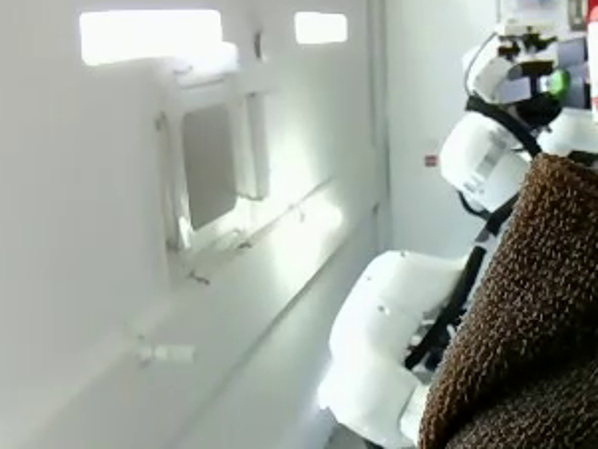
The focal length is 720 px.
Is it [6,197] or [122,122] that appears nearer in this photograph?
[6,197]

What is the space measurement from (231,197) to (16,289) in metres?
1.435

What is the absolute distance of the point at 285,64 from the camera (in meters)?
3.846

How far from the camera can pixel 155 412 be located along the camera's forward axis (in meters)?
2.827

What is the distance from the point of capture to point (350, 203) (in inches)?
191.00

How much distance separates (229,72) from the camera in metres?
3.306

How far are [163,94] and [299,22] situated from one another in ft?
4.558

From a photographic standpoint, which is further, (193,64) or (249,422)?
(249,422)

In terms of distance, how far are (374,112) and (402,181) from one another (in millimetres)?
713

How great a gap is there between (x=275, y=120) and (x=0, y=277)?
6.541 ft

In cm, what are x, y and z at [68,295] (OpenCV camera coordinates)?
(-77.6, 22.0, 234.8)

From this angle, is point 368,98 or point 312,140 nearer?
point 312,140

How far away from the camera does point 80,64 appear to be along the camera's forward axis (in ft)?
7.734

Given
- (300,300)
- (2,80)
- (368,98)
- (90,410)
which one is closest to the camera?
(2,80)

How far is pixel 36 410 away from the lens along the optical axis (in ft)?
7.163

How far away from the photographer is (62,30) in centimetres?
226.4

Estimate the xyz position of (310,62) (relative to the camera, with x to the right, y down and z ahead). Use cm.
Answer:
(5.1, -93.8, 416.0)

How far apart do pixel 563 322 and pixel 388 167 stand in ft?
18.360

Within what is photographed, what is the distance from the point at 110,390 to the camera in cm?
255.9

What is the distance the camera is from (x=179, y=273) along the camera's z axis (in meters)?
3.000

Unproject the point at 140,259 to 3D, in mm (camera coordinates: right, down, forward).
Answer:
(-611, 124, 2741)

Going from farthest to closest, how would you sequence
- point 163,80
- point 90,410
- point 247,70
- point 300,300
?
point 300,300
point 247,70
point 163,80
point 90,410

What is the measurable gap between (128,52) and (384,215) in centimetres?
329.2
